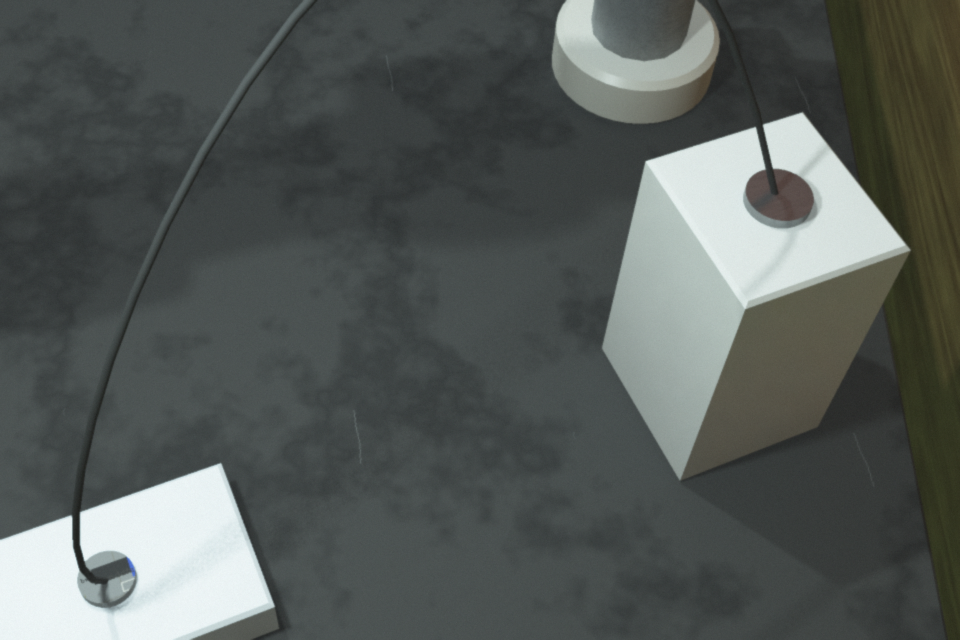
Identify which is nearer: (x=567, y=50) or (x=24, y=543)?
(x=24, y=543)

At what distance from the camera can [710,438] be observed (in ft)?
2.004

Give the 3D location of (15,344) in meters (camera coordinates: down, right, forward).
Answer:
(0.013, -0.238, 0.665)

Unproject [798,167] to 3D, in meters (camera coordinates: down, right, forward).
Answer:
(-0.066, 0.138, 0.561)

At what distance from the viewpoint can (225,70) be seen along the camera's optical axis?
785 millimetres

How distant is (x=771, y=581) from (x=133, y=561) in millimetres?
293

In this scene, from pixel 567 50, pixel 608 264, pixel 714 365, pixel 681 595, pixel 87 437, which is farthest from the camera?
pixel 567 50

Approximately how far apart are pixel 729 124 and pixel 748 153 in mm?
224

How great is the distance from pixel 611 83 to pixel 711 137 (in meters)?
0.072

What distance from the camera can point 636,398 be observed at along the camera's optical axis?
2.156 ft

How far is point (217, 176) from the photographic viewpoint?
0.736 metres

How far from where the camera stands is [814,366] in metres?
0.595

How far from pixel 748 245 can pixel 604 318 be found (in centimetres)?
16.8

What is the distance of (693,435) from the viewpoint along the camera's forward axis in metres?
0.605

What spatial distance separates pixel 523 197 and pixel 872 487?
0.248 metres

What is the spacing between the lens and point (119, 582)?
558 mm

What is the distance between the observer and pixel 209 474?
596mm

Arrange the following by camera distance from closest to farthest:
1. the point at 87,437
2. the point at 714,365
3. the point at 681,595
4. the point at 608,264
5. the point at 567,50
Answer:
1. the point at 87,437
2. the point at 714,365
3. the point at 681,595
4. the point at 608,264
5. the point at 567,50

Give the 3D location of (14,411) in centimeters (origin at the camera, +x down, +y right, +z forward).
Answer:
(4.5, -23.1, 64.3)

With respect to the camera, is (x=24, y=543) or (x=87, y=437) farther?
(x=24, y=543)

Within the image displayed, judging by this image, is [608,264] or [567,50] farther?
[567,50]

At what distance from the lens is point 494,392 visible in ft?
2.177

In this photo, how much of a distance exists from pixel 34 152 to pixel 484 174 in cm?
25.7
